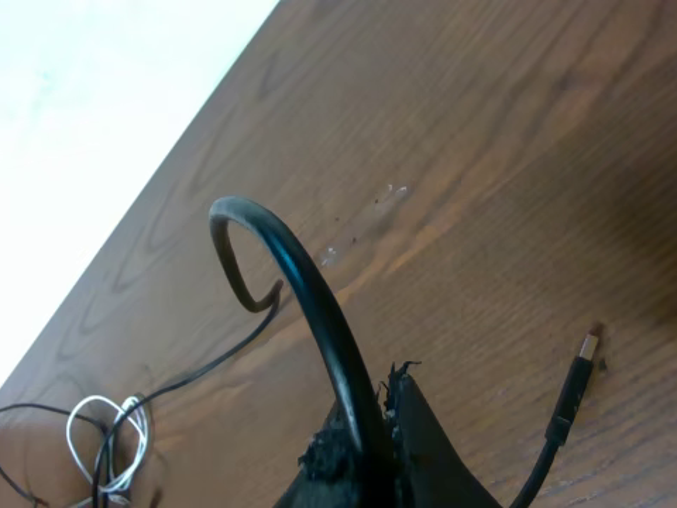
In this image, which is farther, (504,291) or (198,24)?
(198,24)

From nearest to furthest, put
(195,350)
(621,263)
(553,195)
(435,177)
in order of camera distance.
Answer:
(621,263) → (553,195) → (435,177) → (195,350)

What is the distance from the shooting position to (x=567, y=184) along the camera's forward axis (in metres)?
0.209

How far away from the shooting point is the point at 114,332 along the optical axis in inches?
22.29

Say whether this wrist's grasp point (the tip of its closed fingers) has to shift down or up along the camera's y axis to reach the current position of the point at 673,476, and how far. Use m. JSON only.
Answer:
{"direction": "down", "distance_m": 0.046}

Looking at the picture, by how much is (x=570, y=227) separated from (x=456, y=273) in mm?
62

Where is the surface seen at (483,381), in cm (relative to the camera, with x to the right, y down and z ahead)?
(7.0, 6.2, 21.7)

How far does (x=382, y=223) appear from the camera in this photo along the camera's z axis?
0.291m

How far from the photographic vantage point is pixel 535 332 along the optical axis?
0.670 feet

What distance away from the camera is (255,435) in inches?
12.96

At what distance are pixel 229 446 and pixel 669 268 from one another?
0.310m

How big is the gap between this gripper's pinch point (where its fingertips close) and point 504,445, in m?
0.138

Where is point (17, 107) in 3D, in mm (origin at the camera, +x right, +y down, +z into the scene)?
(-338, -155, 501)

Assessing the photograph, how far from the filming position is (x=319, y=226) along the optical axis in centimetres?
33.5

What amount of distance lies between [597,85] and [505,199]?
6.8 centimetres

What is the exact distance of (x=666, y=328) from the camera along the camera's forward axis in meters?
0.168

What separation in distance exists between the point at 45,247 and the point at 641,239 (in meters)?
0.720

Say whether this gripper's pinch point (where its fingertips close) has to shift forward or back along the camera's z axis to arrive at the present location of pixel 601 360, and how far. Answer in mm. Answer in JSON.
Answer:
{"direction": "forward", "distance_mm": 87}

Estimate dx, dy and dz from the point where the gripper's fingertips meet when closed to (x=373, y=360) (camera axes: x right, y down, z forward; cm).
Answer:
(1.5, 2.8, 17.5)

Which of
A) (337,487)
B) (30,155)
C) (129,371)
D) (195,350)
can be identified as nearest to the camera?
(337,487)

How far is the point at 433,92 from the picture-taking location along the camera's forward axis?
28.6cm

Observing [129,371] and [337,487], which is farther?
[129,371]

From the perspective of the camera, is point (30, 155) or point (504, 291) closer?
point (504, 291)

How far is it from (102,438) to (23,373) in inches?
16.54

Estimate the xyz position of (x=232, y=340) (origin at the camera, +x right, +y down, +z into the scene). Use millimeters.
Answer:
(-86, 71, 381)

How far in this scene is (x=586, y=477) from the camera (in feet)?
0.577

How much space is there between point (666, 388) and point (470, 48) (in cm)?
21.1
